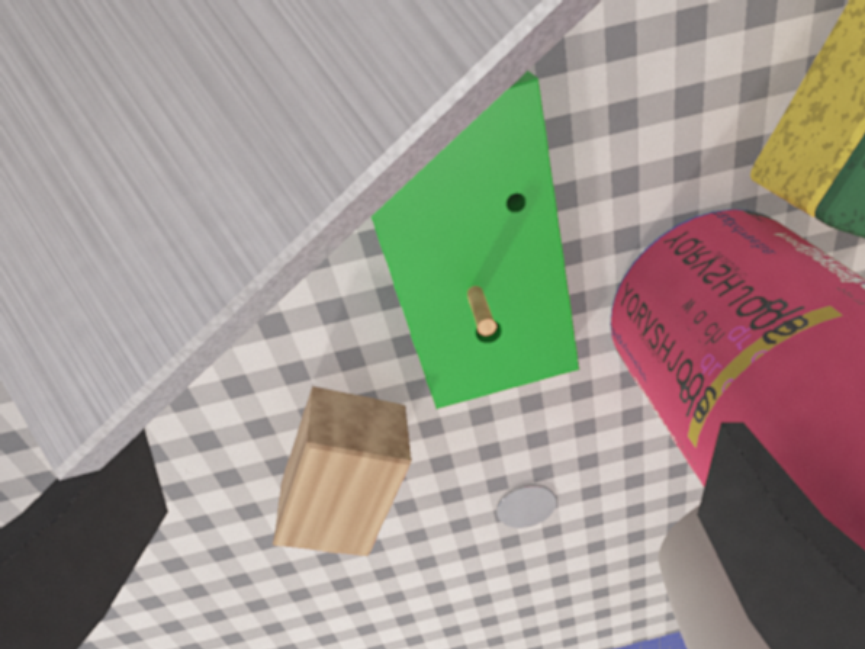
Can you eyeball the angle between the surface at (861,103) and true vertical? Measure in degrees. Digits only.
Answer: 0
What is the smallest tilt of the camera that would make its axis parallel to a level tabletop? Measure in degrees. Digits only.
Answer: 58
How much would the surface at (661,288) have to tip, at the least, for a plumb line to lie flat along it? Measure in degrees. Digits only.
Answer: 0
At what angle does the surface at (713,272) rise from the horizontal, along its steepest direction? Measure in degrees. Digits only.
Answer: 90
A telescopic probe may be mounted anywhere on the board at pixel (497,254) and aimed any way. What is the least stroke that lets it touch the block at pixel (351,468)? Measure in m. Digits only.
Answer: 0.012
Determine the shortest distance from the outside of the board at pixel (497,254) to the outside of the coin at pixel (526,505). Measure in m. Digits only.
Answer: 0.062
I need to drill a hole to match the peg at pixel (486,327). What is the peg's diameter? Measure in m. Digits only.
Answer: 0.005
